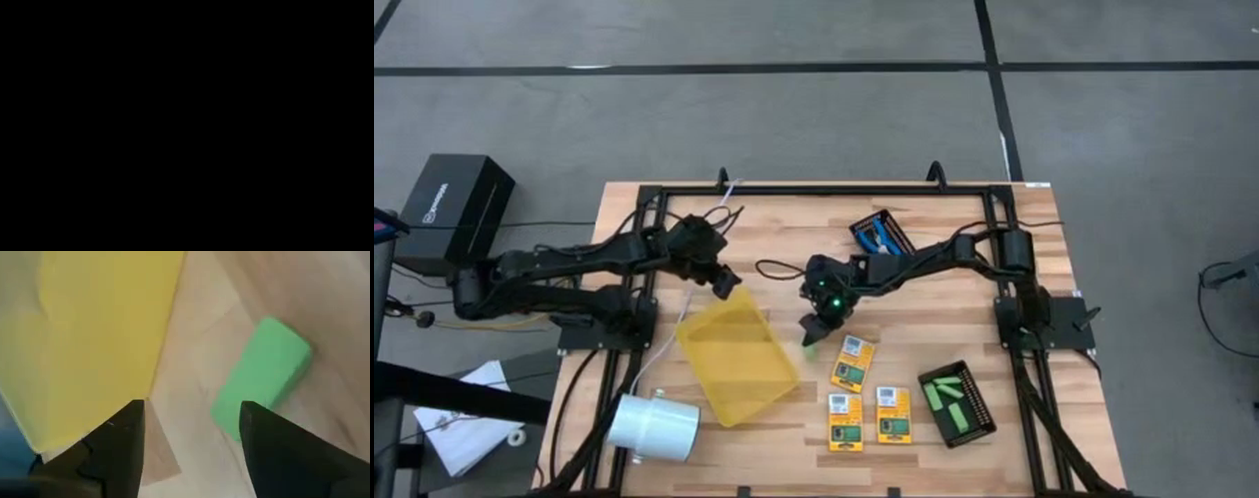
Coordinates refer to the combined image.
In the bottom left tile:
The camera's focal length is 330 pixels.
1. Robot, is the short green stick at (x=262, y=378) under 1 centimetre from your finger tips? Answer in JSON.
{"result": false}
